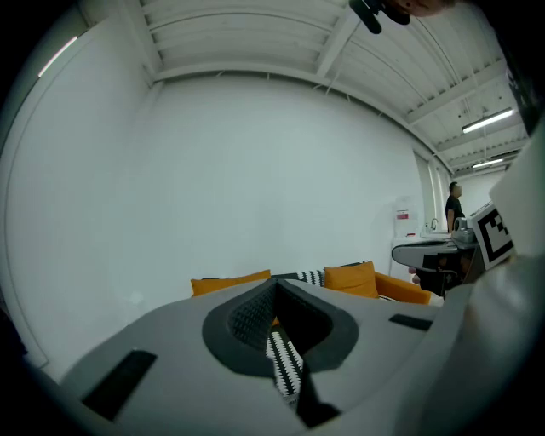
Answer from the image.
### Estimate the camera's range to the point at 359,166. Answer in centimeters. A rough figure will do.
118

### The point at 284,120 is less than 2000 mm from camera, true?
Yes

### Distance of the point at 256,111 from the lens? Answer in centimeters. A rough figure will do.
101

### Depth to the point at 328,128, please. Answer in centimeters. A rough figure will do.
114

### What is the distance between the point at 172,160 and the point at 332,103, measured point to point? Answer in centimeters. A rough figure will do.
184

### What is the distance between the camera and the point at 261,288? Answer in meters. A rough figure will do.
0.09

